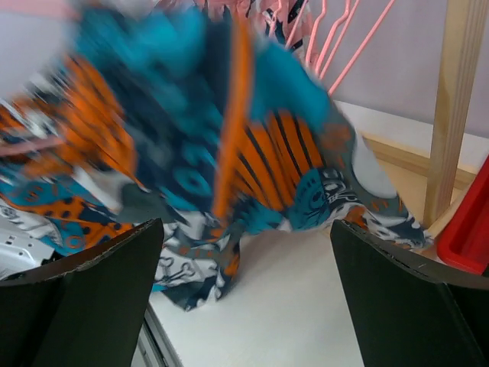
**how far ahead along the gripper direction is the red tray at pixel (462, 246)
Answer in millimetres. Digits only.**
111

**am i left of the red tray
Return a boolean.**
true

